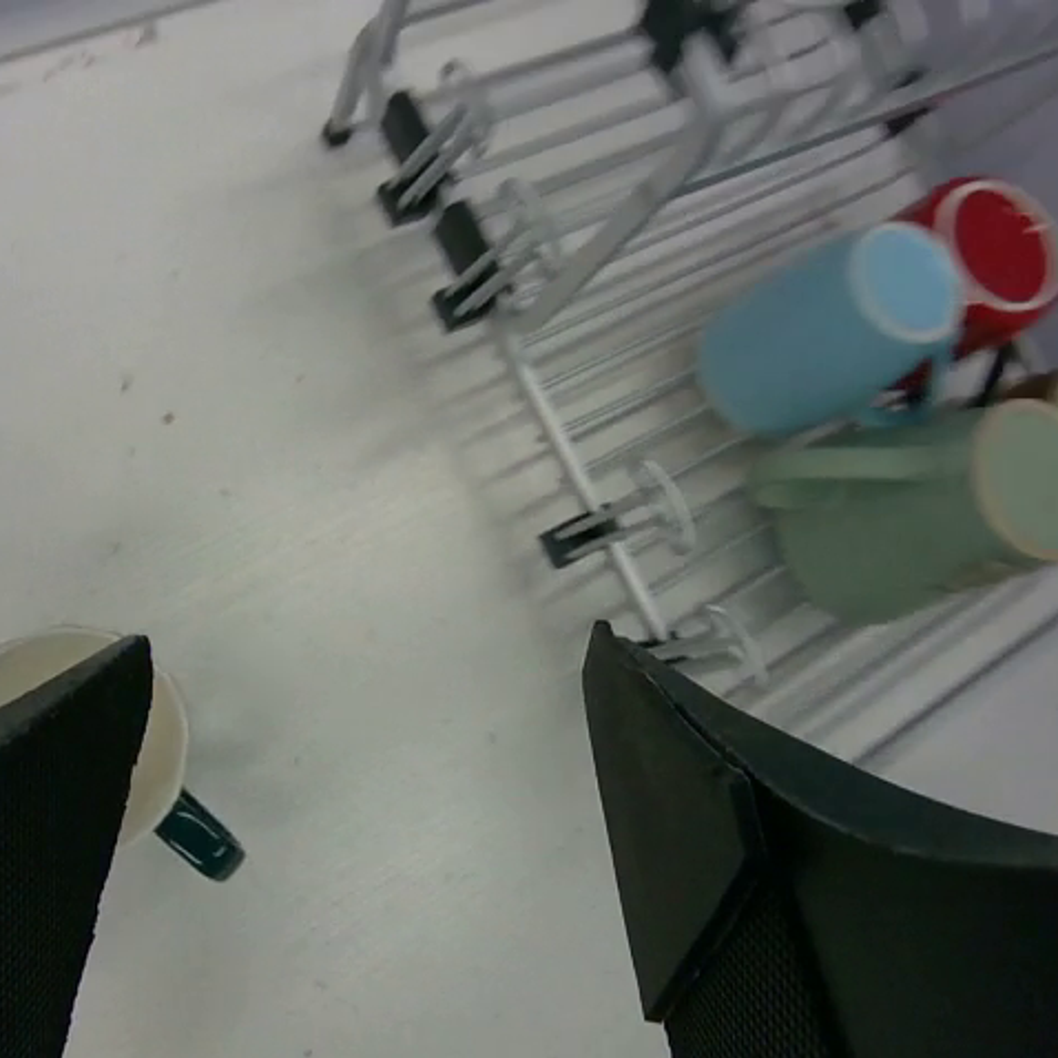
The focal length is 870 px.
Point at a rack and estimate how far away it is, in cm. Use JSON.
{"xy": [605, 182], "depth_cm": 52.1}
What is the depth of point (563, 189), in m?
0.511
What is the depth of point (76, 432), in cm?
42.3
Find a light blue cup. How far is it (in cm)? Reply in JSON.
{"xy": [802, 355], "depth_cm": 39.7}
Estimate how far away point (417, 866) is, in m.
0.431
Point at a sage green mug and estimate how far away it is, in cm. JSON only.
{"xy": [895, 519], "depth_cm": 39.2}
